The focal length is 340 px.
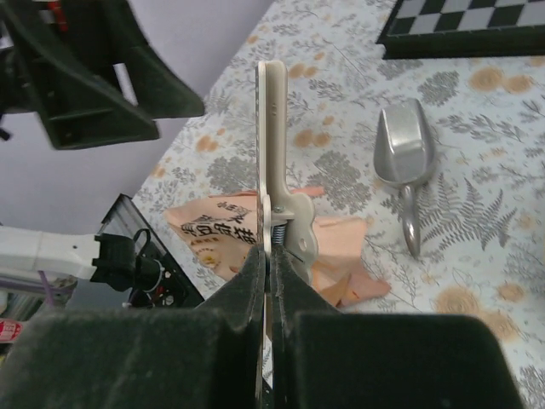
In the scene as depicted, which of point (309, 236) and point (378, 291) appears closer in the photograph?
point (309, 236)

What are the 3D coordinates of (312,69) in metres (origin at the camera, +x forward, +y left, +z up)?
(0.671, -0.079, 0.279)

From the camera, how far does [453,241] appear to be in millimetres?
404

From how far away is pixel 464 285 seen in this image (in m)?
0.379

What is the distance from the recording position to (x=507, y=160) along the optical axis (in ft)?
1.326

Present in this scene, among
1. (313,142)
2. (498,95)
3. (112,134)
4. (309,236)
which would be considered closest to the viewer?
(309,236)

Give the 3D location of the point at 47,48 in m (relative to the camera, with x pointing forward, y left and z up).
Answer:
(0.219, 0.149, 0.106)

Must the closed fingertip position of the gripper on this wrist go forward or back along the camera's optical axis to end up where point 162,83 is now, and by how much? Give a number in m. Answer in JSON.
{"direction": "forward", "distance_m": 0.134}

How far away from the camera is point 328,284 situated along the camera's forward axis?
0.366 m

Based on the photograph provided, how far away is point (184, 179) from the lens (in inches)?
30.29

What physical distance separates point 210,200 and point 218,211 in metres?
0.037

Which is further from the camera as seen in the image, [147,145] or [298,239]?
[147,145]

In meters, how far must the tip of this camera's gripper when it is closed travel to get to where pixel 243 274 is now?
0.046

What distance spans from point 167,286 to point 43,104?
0.477 m

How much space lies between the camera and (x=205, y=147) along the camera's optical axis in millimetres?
772

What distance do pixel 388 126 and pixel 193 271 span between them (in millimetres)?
426

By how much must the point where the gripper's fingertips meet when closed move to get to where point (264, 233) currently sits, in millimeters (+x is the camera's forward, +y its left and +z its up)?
(-10, 2, 8)

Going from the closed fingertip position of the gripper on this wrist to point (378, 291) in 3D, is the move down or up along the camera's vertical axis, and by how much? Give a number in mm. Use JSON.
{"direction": "down", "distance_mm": 87}

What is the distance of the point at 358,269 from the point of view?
0.429 metres

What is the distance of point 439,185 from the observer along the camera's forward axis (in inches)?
17.30

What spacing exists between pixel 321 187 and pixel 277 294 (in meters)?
0.462

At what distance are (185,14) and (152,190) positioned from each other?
431 millimetres

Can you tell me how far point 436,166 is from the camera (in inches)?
17.77

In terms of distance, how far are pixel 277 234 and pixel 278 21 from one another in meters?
0.800

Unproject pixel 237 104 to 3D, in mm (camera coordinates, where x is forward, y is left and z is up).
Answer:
(770, 82, 239)

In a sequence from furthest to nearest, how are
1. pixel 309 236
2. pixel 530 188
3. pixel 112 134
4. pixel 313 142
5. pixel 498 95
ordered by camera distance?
pixel 313 142, pixel 498 95, pixel 530 188, pixel 112 134, pixel 309 236

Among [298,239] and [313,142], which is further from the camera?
[313,142]
